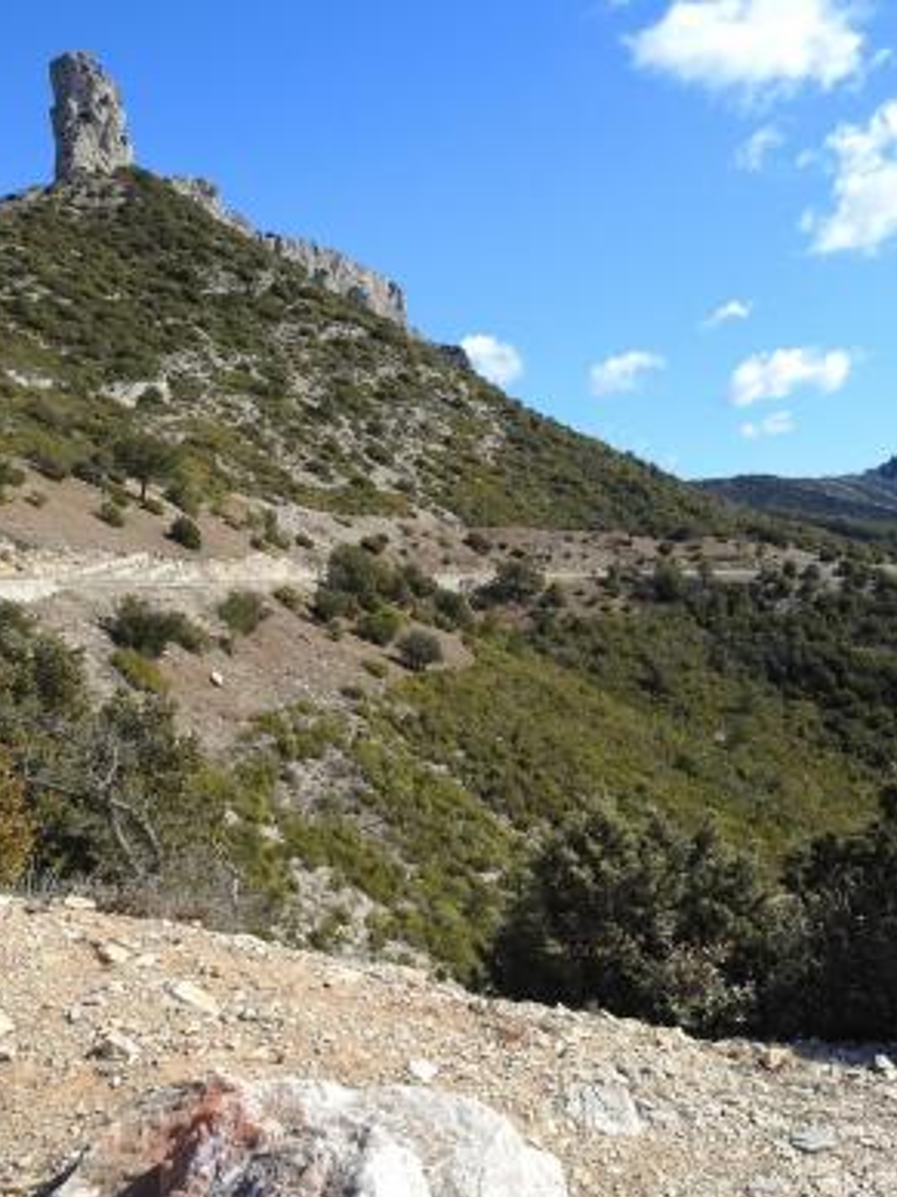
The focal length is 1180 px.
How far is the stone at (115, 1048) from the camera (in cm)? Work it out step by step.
Edges: (89, 1049), (140, 1053)
Actual size ~ 29.1 cm
Size in pixels = sqrt((140 - 89)**2 + (1053 - 1049)**2) = 51 px
Depth = focal length * actual size / size in pixels = 1180 * 29.1 / 51 = 673.3 cm
